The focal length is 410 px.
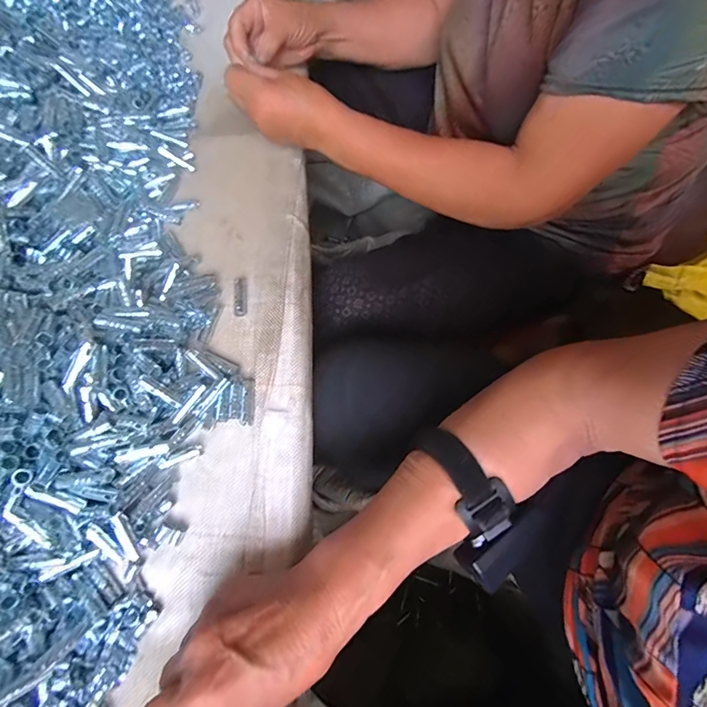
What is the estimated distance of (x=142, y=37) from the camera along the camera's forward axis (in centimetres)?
54.8

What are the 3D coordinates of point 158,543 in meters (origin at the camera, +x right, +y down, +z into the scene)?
(-0.153, 0.149, 0.320)

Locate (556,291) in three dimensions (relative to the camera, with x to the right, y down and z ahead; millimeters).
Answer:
(282, -87, 569)

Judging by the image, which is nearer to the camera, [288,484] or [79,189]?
[288,484]

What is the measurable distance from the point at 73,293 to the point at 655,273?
0.631 meters

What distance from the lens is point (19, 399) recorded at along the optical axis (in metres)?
0.315

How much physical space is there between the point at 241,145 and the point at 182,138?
7.3cm

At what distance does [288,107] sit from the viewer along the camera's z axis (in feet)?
1.328

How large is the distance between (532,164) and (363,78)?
37.6 centimetres

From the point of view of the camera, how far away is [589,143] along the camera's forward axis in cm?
34.9

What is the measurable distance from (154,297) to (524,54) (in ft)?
1.396

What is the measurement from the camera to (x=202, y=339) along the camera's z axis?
1.262ft

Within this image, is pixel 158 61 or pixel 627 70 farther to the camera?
pixel 158 61

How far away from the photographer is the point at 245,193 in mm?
462

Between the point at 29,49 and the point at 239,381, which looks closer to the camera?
the point at 239,381

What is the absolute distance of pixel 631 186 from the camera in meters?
0.449

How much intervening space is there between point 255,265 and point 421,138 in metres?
0.209

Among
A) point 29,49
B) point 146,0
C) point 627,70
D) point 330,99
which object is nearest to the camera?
point 627,70

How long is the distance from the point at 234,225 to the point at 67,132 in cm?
20.0

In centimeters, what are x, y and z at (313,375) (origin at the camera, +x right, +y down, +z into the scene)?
(-3.7, 2.0, 38.1)

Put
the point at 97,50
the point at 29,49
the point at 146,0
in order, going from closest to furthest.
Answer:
the point at 29,49, the point at 97,50, the point at 146,0

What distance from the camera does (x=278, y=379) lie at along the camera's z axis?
1.199ft

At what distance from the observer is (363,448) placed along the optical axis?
385 mm
